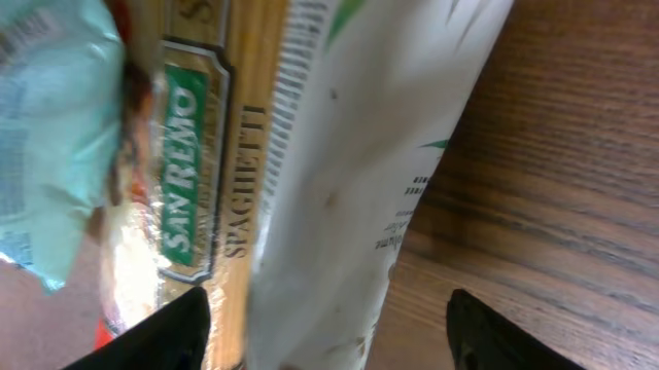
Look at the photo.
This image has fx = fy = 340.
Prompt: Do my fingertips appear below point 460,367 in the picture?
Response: No.

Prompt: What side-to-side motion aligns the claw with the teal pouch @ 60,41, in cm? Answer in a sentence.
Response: The lateral offset of the teal pouch @ 60,41 from the gripper fingertips is 6.9 cm to the left.

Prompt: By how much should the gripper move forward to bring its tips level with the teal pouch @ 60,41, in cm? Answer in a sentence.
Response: Measured along the approach axis, the fingertips are short of the teal pouch @ 60,41 by 2.1 cm.

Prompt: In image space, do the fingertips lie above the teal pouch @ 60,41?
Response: No.

